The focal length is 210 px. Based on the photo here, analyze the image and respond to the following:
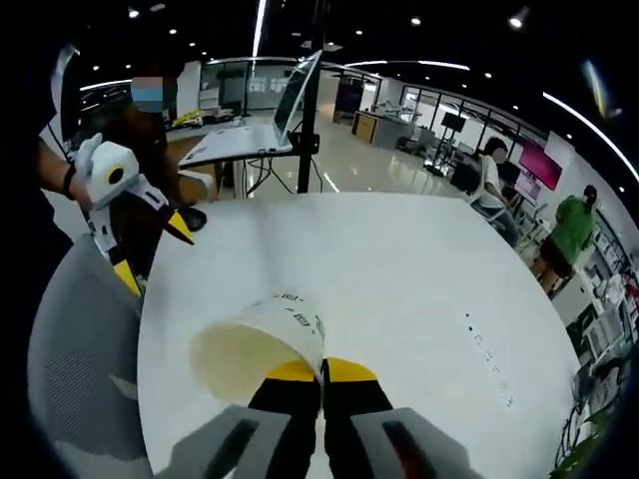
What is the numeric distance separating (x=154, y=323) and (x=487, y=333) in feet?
2.119

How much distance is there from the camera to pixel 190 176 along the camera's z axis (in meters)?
0.853

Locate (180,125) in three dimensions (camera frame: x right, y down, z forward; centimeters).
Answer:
(-135.0, -127.0, 138.9)

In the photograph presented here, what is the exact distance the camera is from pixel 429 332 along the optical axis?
324 mm

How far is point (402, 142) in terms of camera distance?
402.3 cm

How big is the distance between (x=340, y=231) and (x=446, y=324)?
0.313 meters

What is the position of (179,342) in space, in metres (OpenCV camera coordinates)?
(-0.211, 0.128, 0.244)

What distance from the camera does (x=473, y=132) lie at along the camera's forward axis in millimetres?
3297

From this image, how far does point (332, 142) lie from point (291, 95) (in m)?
3.895

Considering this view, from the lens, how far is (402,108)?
3664 millimetres

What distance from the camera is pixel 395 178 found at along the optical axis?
285.4 cm

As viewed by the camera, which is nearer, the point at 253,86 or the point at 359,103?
the point at 253,86

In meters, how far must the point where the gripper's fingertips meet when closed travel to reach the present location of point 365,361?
0.188

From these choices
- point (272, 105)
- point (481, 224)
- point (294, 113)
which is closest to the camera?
point (294, 113)

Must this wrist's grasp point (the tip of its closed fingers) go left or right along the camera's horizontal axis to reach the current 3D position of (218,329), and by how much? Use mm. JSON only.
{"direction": "left", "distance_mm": 59}

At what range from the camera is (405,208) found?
0.641m

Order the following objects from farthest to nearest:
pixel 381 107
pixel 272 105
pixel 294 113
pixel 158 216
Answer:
pixel 272 105 → pixel 381 107 → pixel 294 113 → pixel 158 216

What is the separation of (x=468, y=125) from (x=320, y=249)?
5.562 meters

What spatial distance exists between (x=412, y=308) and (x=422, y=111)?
613.5 cm

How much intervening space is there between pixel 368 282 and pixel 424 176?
12.302ft

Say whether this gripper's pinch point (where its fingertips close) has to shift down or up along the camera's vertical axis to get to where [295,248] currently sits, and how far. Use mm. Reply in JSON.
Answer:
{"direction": "up", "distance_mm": 71}

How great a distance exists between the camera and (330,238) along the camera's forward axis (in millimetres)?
466

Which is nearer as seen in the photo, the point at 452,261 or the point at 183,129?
the point at 452,261

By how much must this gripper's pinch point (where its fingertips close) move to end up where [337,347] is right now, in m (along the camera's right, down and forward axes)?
(0.014, 0.078, 0.161)

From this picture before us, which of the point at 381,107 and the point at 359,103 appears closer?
the point at 381,107

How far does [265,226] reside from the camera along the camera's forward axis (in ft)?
1.521

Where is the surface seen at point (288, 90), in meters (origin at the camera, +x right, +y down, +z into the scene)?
(-0.098, -0.505, 0.483)
